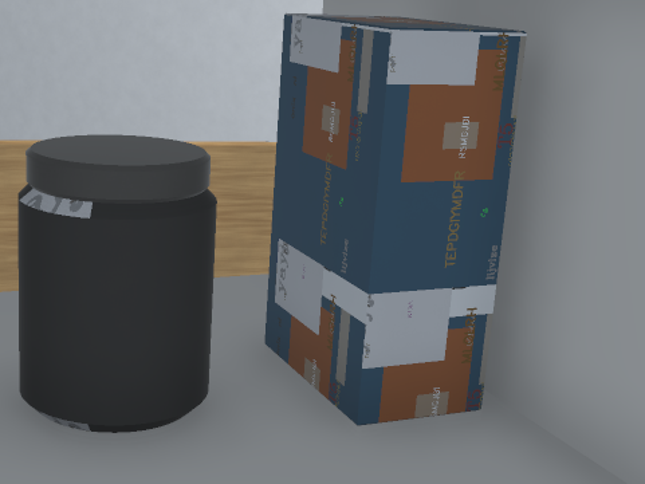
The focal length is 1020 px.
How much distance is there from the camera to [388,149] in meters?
0.408

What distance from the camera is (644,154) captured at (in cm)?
39.1

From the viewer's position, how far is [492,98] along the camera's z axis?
42.4cm

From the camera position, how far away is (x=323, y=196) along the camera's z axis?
454 mm

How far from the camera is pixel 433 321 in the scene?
1.443ft

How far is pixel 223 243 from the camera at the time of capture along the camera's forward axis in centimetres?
90.3

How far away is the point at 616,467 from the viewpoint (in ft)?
1.354

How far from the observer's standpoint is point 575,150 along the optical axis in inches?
16.71

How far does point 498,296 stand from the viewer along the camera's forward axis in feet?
1.561
